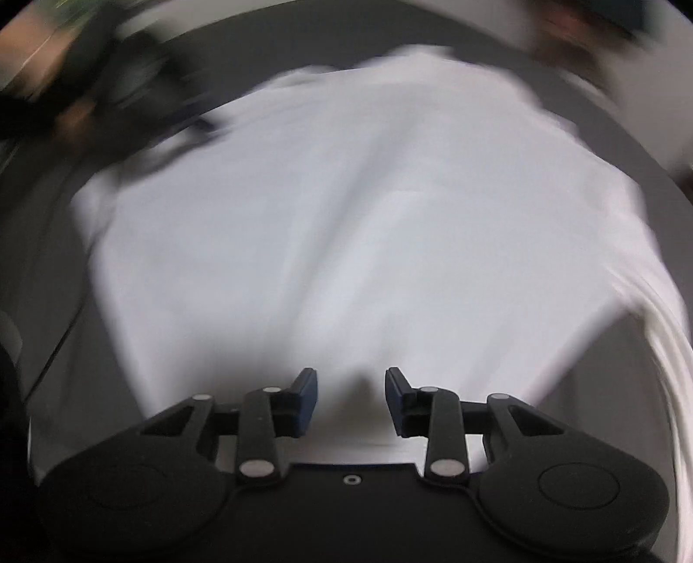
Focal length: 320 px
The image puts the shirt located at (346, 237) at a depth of two hundred fifty-four millimetres.
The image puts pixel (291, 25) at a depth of five hundred twenty millimetres.
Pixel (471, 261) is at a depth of two hundred fifty-five millimetres.
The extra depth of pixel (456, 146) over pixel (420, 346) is ninety millimetres.
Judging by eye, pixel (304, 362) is two hundred twelve millimetres from the camera.
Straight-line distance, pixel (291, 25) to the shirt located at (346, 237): five hundred eighty-seven millimetres.
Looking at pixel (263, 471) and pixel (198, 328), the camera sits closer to pixel (263, 471).
